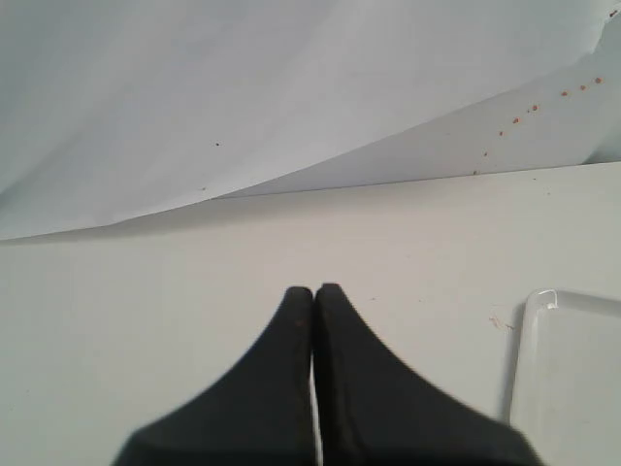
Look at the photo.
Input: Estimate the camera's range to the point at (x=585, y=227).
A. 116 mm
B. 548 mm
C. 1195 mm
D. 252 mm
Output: B
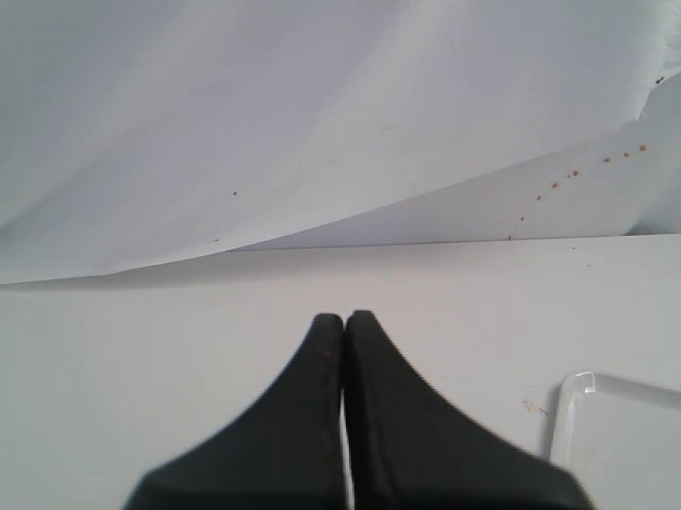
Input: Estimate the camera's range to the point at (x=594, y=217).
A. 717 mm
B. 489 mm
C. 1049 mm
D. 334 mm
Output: A
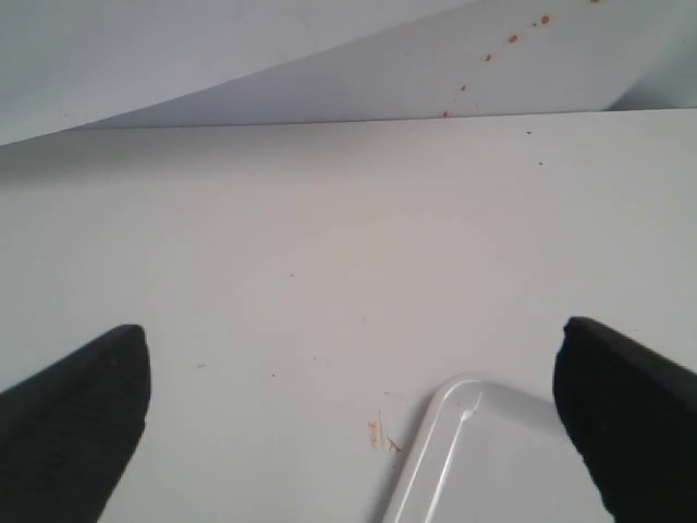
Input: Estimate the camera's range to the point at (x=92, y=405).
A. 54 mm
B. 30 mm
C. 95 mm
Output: C
